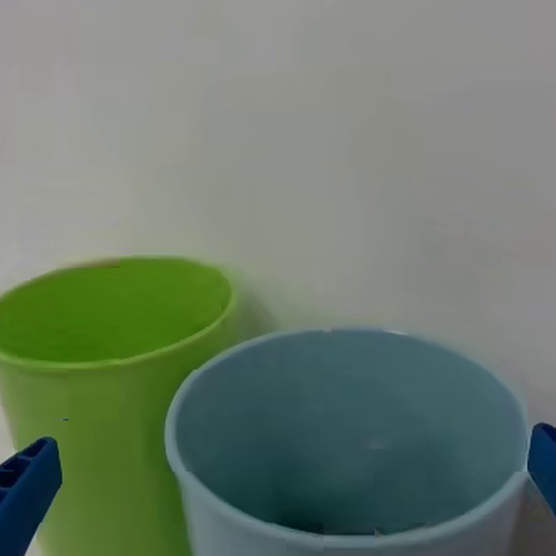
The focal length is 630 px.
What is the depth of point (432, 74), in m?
0.318
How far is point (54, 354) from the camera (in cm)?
44.7
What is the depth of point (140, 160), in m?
0.488
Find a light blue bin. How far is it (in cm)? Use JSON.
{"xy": [349, 542], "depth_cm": 21.7}
